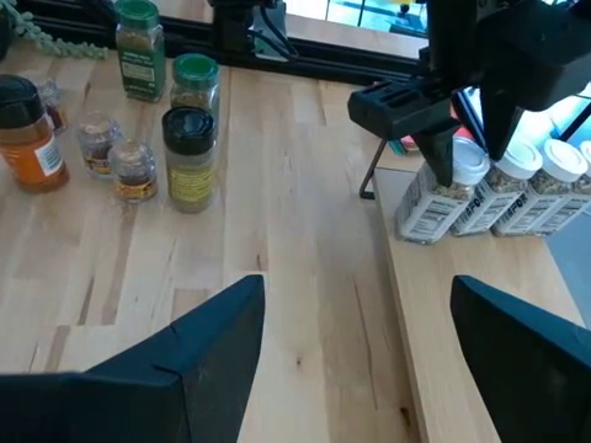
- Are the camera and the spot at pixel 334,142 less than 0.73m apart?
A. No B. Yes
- B. Yes
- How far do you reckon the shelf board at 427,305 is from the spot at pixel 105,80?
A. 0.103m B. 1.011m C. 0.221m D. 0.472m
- D. 0.472m
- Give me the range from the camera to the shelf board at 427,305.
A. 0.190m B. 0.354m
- B. 0.354m
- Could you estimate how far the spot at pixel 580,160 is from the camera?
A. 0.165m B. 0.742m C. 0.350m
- C. 0.350m
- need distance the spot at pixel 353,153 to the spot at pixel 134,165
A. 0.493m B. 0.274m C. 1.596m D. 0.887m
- B. 0.274m
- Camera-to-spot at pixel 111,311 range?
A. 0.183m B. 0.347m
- B. 0.347m
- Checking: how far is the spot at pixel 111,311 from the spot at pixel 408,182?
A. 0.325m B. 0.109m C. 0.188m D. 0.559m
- A. 0.325m
